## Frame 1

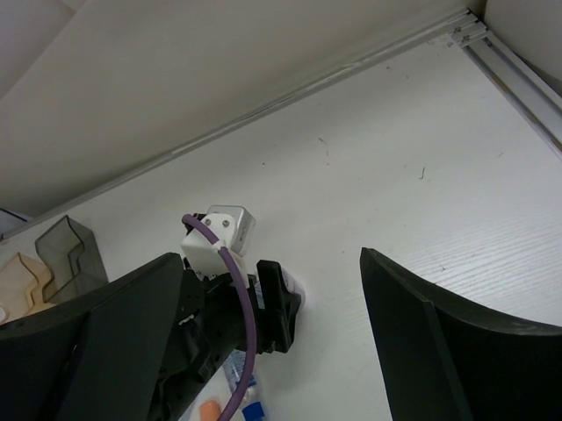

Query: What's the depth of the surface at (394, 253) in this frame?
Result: It's roughly 43.4 centimetres from the lens.
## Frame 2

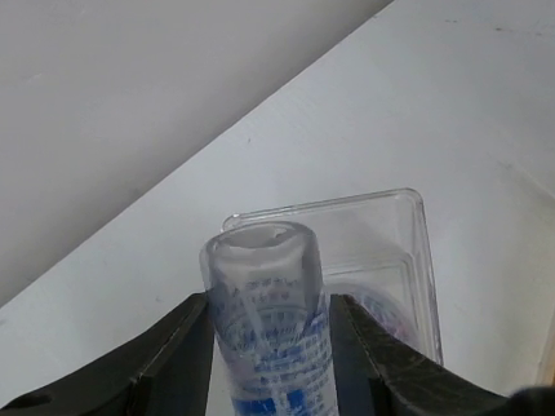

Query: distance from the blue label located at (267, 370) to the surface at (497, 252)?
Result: About 14.9 centimetres apart.
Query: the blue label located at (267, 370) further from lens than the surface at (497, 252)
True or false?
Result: False.
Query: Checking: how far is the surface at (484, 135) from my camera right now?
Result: Estimated at 26.1 centimetres.
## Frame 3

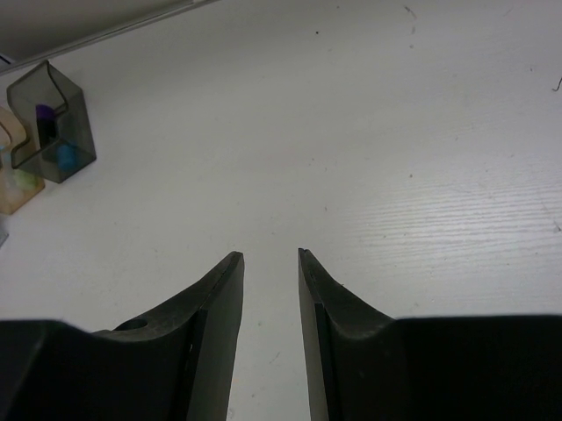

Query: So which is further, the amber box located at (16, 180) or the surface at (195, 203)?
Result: That would be the amber box located at (16, 180).
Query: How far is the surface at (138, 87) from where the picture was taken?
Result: About 50.3 centimetres from the camera.
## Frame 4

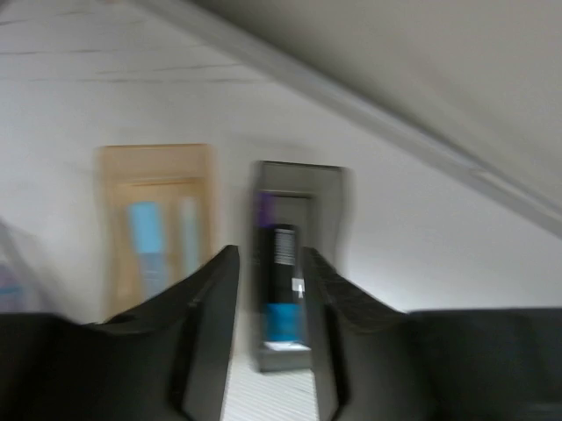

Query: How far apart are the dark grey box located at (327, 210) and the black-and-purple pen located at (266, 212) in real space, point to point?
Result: Just about 6.7 centimetres.
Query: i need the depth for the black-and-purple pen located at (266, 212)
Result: I'd estimate 30.6 centimetres.
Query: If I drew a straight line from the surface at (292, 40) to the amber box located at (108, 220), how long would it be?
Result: About 27.0 centimetres, straight-line.
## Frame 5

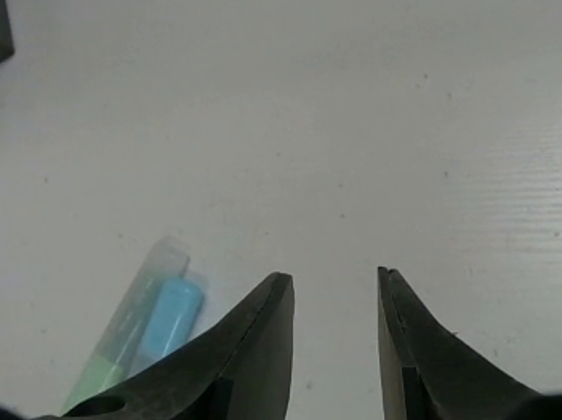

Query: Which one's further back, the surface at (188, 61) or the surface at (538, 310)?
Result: My answer is the surface at (188, 61).
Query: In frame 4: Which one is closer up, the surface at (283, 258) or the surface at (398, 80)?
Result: That's the surface at (283, 258).
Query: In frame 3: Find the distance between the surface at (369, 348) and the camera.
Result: 4.2 centimetres or so.
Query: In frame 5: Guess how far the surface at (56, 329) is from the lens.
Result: I'd estimate 40.7 centimetres.
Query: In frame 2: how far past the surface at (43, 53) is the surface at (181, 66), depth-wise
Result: 4.6 centimetres more distance.
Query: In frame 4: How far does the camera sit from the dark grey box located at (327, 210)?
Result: About 34.0 centimetres from the camera.
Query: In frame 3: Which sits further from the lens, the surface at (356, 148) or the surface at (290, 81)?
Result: the surface at (290, 81)
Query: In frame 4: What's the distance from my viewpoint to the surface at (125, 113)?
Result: It's 32.0 centimetres away.
